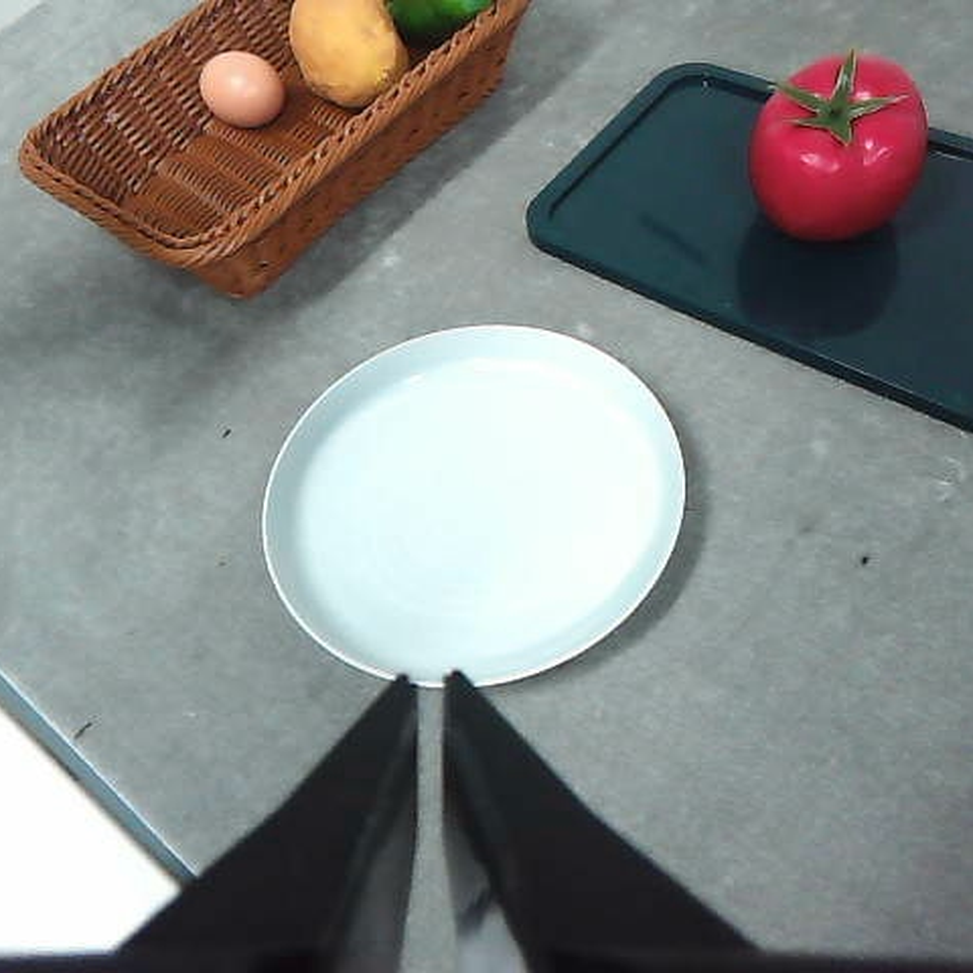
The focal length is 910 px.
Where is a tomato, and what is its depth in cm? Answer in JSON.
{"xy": [836, 142], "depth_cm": 39.7}
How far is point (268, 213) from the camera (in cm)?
46.5
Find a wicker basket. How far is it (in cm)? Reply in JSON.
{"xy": [197, 183], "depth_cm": 58.2}
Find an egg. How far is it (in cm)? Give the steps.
Location: (242, 86)
Opposite edges: (201, 90), (284, 90)
Apparent span = 284 - 201 = 83 px
Actual span: about 5.1 cm
Distance = focal length * actual span / apparent span = 910 * 5.1 / 83 = 55.9 cm
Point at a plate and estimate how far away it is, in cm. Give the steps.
Location: (371, 434)
Opposite edges: (264, 504), (684, 504)
Apparent span = 684 - 264 = 420 px
Actual span: about 18.5 cm
Distance = focal length * actual span / apparent span = 910 * 18.5 / 420 = 40.1 cm
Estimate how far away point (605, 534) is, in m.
0.387
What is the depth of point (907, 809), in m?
0.311
